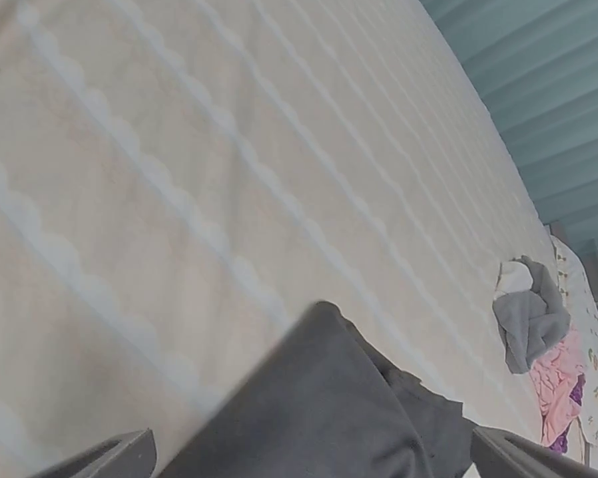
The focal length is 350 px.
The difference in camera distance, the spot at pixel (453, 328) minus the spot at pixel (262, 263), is 6.3 inches.
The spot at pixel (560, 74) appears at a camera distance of 45.8 inches.
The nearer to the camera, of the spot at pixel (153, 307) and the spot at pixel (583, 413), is the spot at pixel (153, 307).
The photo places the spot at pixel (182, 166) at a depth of 8.7 inches.
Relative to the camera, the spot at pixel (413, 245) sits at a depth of 15.4 inches.
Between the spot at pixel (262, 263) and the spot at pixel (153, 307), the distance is 3.3 inches.
